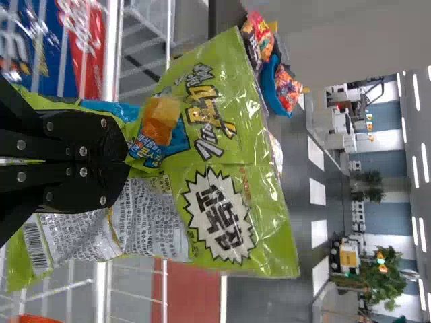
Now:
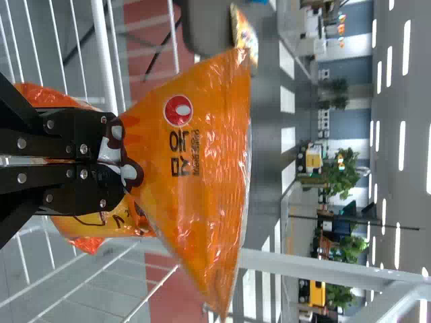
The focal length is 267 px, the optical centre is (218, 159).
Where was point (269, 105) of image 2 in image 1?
[298, 197]
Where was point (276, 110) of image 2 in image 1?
[305, 202]
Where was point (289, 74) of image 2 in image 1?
[319, 166]
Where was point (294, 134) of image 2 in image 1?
[326, 227]
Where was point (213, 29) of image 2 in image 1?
hidden
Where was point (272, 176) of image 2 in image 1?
[301, 275]
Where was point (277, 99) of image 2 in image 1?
[306, 191]
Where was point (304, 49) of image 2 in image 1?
[333, 143]
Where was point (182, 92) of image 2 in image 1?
moved
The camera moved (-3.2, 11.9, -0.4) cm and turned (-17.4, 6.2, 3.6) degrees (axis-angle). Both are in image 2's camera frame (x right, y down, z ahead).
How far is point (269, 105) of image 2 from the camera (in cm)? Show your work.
Match in image 1: (298, 197)
Lens distortion: small
Corrected for the turn = (298, 197) rotated by (17.4, -6.2, -3.6) degrees = (267, 111)
Shift in y = 111 - 105 = 6 px, too small to triangulate
Depth ~ 475.5 cm
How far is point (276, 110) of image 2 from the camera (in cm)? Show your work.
Match in image 1: (305, 202)
Lens distortion: small
Corrected for the turn = (305, 202) rotated by (17.4, -6.2, -3.6) degrees = (274, 116)
Shift in y = 116 - 110 = 6 px, too small to triangulate
Depth ~ 513.6 cm
